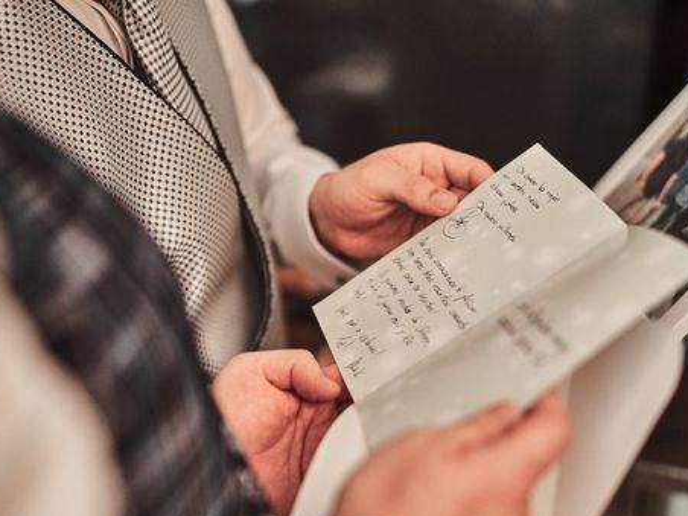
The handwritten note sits 69.7 cm from the camera.
